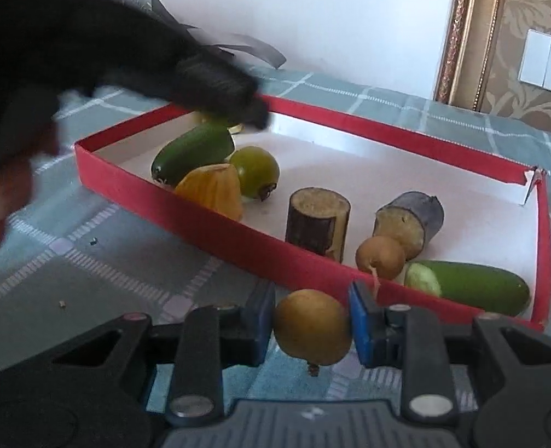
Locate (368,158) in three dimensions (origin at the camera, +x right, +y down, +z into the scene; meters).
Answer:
(0.082, -0.058, 0.351)

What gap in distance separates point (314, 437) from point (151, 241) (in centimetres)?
20.9

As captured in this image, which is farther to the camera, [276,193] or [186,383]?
[276,193]

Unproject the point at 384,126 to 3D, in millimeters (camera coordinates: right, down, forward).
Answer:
(95, -85, 341)

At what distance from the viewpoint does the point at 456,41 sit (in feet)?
1.805

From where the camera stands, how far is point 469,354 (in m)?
0.083

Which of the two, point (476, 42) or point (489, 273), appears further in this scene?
point (476, 42)

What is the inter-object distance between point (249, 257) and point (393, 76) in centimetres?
61.6

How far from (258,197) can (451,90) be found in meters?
0.474

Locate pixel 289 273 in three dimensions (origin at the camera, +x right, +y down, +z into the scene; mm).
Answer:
(7, 25, 207)

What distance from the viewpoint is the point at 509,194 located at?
0.300m

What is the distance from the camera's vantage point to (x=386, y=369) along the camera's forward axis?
0.581 ft

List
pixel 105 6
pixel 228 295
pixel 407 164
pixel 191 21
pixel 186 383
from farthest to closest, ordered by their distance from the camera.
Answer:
pixel 191 21 → pixel 407 164 → pixel 228 295 → pixel 105 6 → pixel 186 383

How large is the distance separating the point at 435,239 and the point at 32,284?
0.827 feet

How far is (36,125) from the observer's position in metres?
0.120

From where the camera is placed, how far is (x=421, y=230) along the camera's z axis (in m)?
0.224

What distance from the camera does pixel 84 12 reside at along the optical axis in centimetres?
9.6

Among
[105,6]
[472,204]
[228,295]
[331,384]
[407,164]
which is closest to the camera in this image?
[105,6]

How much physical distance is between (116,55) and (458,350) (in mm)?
118

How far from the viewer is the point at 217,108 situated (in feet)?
0.458

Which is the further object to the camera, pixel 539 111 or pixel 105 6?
pixel 539 111

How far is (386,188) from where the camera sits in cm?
31.2

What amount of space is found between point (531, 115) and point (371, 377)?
0.600 meters
